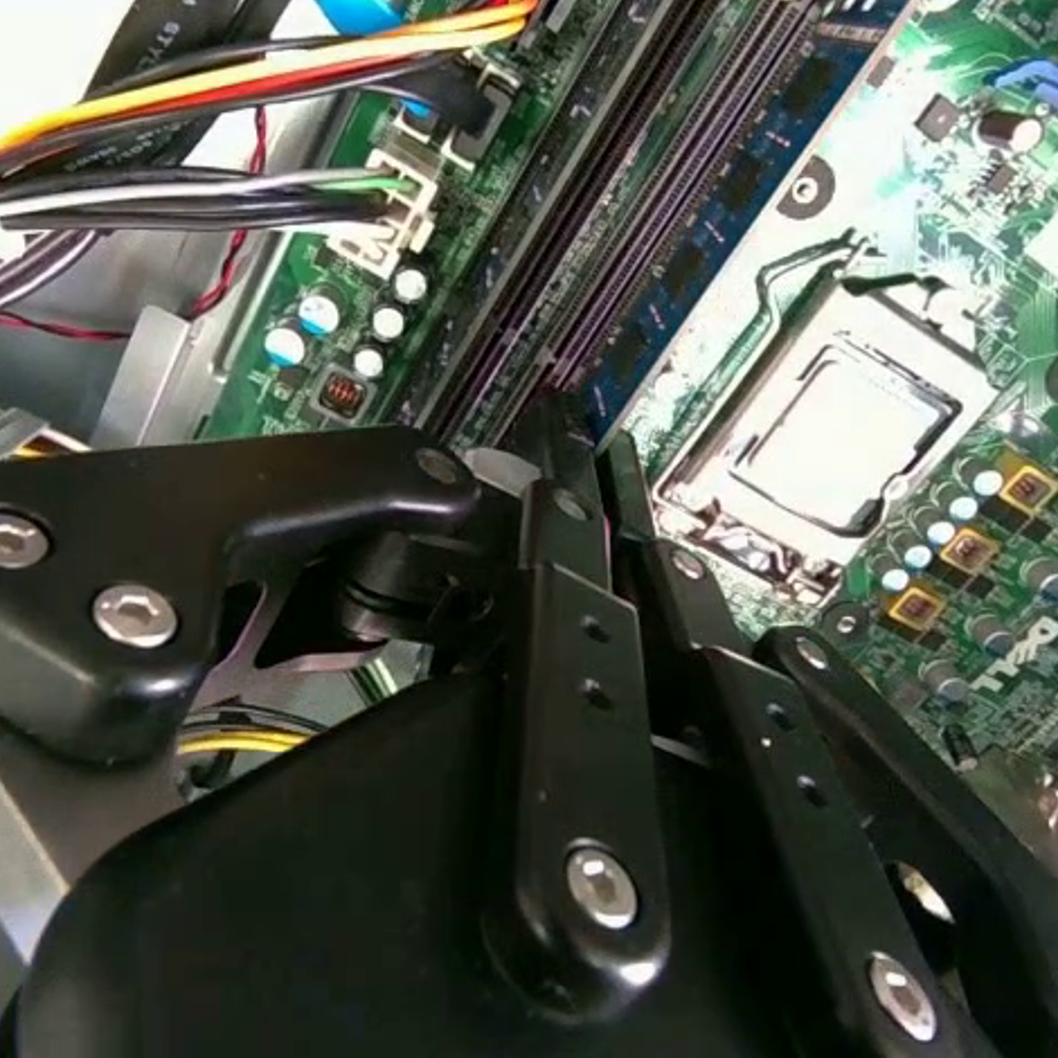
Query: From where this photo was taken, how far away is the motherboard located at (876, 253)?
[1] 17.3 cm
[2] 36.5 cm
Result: 1
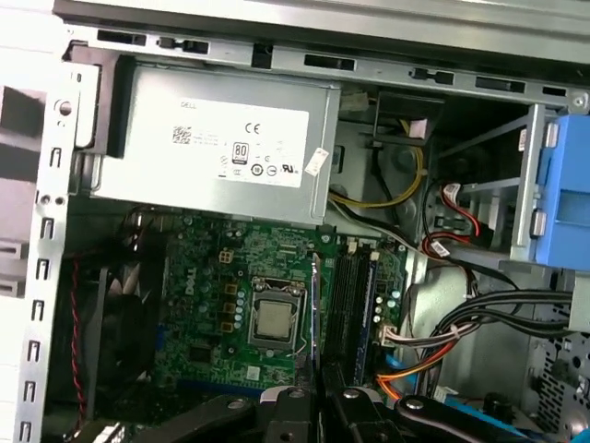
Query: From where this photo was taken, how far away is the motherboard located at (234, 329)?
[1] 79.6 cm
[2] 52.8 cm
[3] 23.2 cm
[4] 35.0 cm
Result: 4
